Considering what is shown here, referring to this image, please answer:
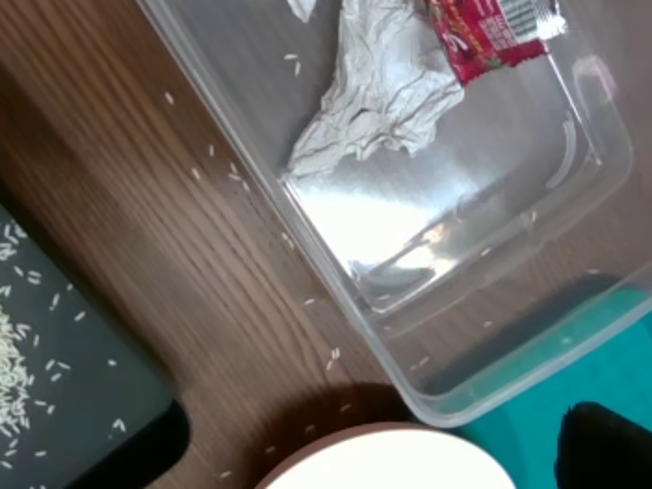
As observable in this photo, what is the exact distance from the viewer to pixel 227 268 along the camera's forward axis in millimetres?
330

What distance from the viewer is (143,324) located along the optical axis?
12.88 inches

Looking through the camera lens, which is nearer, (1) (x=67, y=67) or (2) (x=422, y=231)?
(1) (x=67, y=67)

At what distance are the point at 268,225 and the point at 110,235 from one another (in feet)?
0.277

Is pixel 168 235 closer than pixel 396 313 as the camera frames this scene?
Yes

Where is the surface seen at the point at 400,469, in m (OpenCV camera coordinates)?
(0.044, 0.135, 0.376)

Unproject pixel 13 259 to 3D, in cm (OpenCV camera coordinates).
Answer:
(-16.2, 0.8, 30.0)

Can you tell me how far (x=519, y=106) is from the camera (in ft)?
1.120

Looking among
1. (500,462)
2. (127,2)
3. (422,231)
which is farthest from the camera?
(500,462)

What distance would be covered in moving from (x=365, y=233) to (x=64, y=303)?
167 millimetres

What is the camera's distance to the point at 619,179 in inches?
14.30

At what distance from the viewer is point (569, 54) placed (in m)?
0.338

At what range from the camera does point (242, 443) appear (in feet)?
1.173

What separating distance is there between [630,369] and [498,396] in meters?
0.185

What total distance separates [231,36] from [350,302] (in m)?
0.156

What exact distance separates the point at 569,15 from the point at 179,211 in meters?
0.229

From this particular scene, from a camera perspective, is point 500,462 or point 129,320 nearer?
point 129,320

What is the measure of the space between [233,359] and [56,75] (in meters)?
0.179

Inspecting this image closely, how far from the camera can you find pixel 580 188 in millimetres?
362

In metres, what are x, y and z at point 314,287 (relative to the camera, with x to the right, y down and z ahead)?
(-0.007, 0.024, 0.344)

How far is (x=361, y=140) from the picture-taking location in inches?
12.31

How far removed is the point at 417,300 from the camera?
0.359m

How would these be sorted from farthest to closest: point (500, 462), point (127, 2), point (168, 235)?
point (500, 462) > point (168, 235) > point (127, 2)
